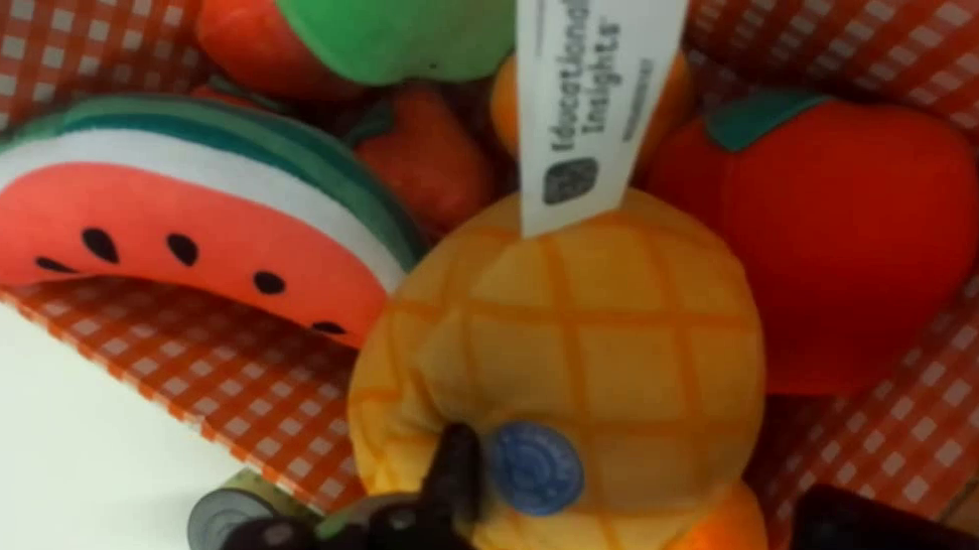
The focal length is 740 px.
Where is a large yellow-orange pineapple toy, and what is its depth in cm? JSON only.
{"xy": [565, 338], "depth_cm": 14.9}
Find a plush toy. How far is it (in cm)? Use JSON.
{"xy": [175, 189], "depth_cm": 17.8}
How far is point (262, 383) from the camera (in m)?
0.222
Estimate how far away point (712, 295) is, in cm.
15.2
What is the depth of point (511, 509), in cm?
15.6
